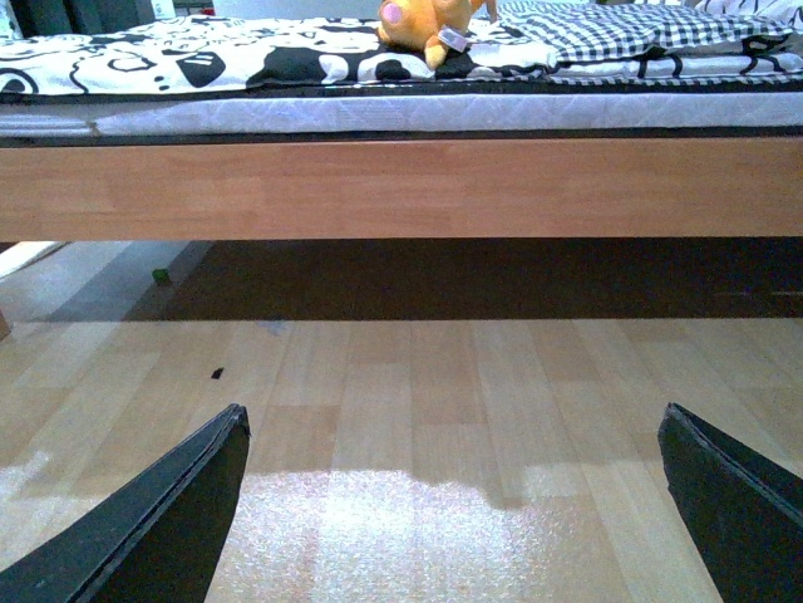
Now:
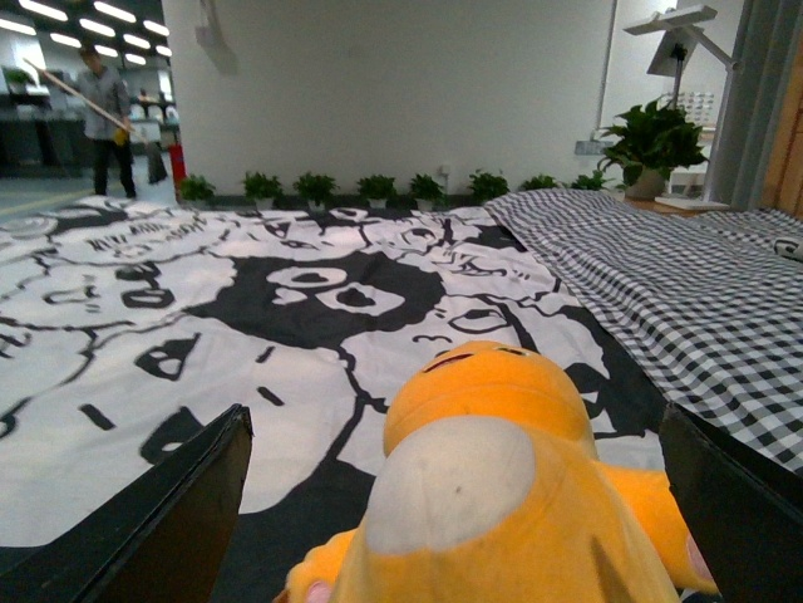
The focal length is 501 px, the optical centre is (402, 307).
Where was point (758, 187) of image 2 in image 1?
out of view
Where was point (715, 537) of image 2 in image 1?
on the gripper
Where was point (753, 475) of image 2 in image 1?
on the gripper
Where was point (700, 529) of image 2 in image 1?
on the gripper
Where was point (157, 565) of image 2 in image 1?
on the gripper
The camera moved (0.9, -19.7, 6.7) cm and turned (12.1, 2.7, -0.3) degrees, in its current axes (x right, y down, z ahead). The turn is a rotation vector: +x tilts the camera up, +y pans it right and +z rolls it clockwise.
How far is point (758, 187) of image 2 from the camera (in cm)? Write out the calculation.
Same point in image 1: out of view, so can't triangulate
Depth by eye: about 156.6 cm
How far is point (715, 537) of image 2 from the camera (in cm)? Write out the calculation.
Same point in image 1: it moves with the camera, so can't triangulate
Depth by eye: about 8.7 cm
